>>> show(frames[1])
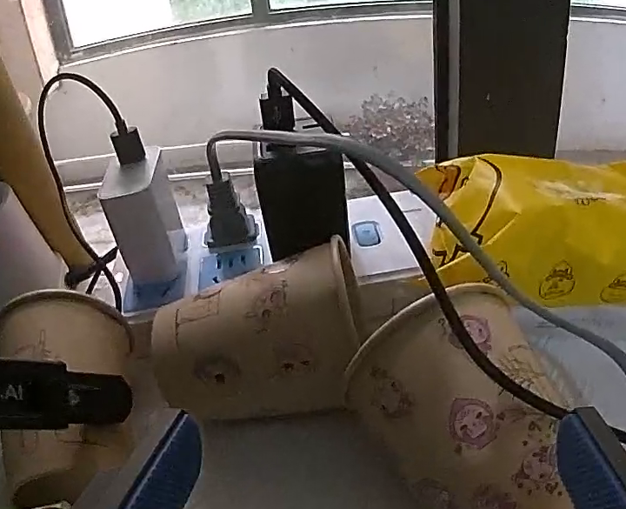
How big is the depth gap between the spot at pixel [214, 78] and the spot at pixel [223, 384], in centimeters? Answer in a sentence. Depth difference is 133.7 cm.
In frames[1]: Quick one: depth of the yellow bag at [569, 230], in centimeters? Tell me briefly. 19.6 cm from the camera.
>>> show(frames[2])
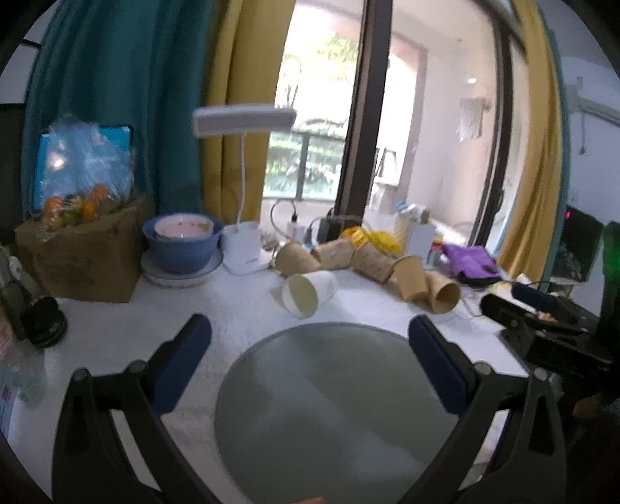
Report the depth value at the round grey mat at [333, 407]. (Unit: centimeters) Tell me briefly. Maybe 22.6 cm.
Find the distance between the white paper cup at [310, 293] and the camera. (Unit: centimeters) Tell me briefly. Depth: 35.9 cm.
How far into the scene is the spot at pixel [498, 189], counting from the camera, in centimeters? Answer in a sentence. I'd estimate 87.4 cm.
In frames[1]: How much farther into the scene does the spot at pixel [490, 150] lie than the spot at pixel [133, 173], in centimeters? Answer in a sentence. That's about 6.2 cm.
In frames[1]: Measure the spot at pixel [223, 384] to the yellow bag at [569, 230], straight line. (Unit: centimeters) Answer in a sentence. I'd say 15.0 cm.
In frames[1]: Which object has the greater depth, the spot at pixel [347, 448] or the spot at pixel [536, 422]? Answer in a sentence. I'd go with the spot at pixel [347, 448].
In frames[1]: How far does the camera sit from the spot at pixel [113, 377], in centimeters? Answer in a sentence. That's 19.9 cm.
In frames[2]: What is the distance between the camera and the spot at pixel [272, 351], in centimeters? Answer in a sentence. The camera is 29.5 cm from the spot at pixel [272, 351].
